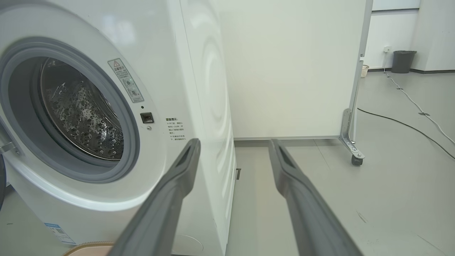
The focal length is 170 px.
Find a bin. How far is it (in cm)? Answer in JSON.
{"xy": [403, 56], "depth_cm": 223.6}
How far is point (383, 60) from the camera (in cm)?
250.2
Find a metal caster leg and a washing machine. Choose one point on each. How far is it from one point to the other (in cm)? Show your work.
Metal caster leg: pixel (357, 157), depth ≈ 81.1 cm
Washing machine: pixel (114, 90), depth ≈ 32.3 cm
Difference in the image plane ≈ 86.2 cm
Depth difference = 81.1 - 32.3 = 48.8 cm
Distance = √(difference in the image plane² + depth difference²) = √(86.2² + 48.8²) = 99.1 cm
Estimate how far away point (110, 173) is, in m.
0.42
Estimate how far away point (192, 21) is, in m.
0.32
